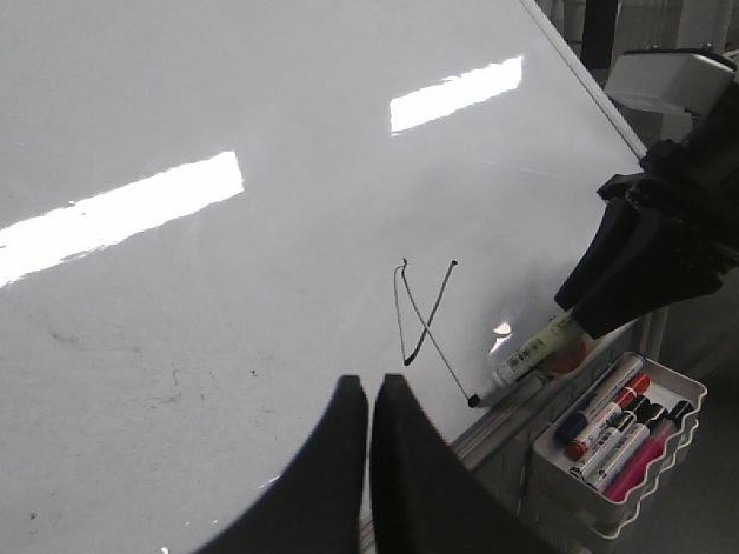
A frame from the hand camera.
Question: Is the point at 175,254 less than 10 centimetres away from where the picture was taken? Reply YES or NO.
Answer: NO

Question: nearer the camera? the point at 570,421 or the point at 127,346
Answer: The point at 127,346

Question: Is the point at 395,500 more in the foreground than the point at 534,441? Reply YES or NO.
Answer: YES

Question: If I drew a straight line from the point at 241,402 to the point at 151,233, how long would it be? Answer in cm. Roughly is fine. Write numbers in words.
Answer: Ten centimetres

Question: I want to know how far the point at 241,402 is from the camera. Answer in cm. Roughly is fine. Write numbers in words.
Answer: Twenty-eight centimetres

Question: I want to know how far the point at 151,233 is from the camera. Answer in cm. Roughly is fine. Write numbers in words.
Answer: Twenty-nine centimetres

